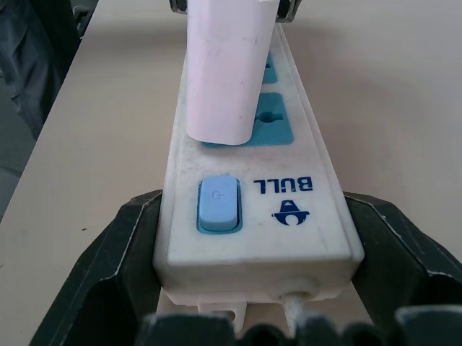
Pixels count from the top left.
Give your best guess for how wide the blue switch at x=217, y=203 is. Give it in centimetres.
1.2 cm
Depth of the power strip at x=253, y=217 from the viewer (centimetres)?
7.9 cm
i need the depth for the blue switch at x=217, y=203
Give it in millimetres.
79 mm
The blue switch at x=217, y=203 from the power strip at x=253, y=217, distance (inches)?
0.4 in
